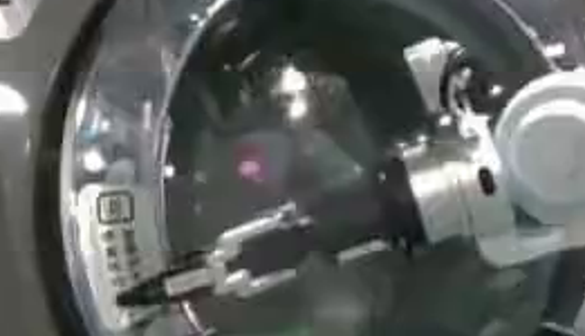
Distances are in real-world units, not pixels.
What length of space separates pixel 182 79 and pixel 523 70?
0.32 meters

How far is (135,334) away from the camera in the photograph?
1.812ft

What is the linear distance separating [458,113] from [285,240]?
0.472 ft

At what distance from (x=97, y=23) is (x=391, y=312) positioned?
1.155ft

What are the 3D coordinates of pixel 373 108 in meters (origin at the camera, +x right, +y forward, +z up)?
(0.078, 0.700, 0.056)

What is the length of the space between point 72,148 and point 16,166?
4.5cm

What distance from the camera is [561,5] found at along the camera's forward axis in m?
0.76

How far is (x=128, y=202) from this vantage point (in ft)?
1.87

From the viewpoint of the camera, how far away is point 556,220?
46.1 cm

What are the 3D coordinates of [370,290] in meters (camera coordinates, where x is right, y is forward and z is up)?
(0.072, 0.663, -0.110)

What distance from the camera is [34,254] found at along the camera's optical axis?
0.57m

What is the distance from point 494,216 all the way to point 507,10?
313 millimetres

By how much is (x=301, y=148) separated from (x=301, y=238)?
0.618 feet

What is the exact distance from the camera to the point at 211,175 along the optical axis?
65.0cm

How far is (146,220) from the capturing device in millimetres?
570

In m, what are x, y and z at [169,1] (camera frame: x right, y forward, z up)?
(-0.097, 0.603, 0.134)

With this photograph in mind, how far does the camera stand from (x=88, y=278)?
1.815 ft

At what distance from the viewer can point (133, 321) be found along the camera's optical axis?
1.813ft
